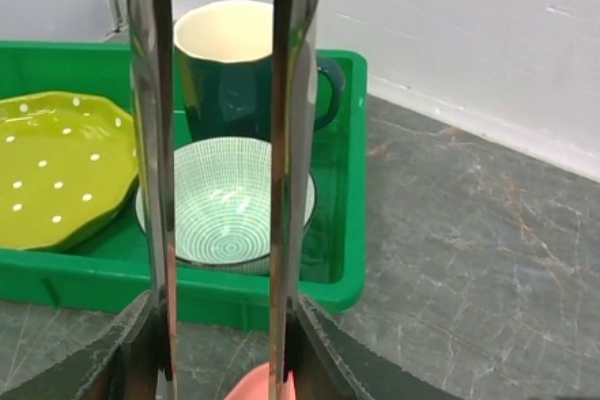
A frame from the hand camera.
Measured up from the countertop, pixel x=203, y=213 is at 2.8 cm.
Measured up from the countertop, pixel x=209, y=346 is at 0.0 cm.
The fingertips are 16.3 cm off the countertop.
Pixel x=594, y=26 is 9.5 cm above the countertop.
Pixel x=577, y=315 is 0.0 cm above the countertop.
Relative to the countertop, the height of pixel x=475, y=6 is 8.9 cm.
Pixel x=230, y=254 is 1.8 cm above the countertop.
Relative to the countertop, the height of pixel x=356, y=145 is 6.2 cm.
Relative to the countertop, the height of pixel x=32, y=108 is 2.0 cm.
